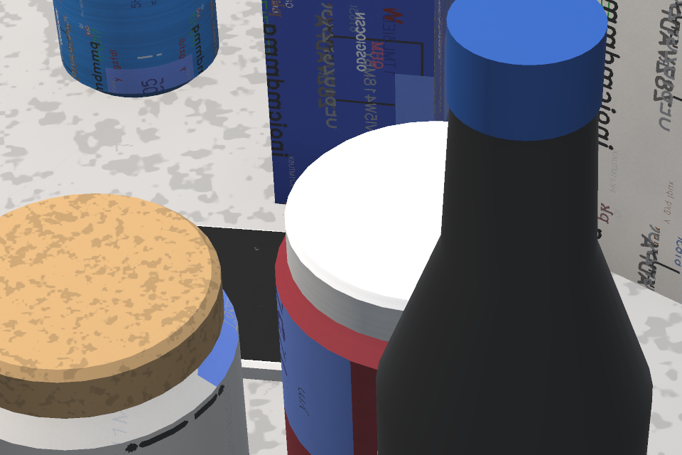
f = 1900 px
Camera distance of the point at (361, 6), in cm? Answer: 62.6
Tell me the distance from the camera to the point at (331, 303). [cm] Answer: 47.3
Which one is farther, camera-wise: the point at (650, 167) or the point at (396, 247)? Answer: point at (650, 167)
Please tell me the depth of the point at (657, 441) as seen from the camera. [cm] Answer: 59.0
